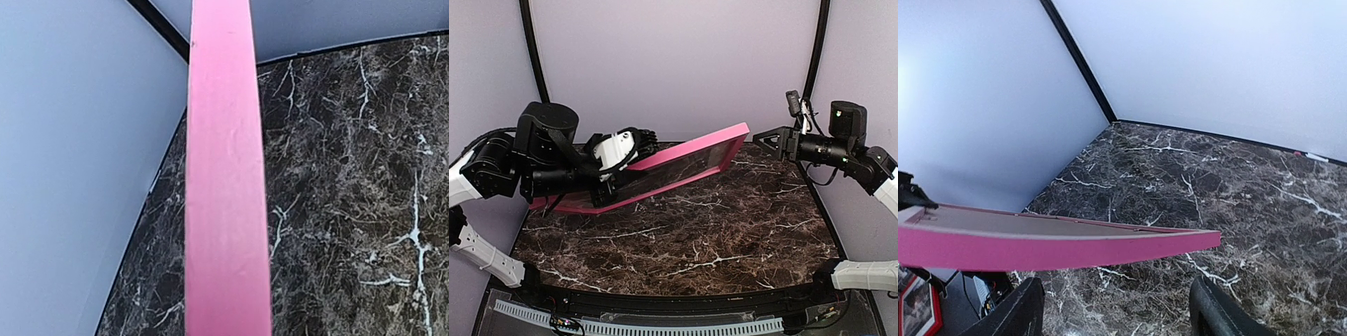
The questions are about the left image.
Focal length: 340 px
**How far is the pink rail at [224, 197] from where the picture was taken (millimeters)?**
Approximately 78 millimeters

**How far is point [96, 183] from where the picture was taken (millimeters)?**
Approximately 728 millimeters

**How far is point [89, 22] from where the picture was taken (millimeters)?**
Approximately 720 millimeters

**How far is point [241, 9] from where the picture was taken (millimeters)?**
Approximately 98 millimeters

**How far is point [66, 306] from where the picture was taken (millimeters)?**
Approximately 640 millimeters

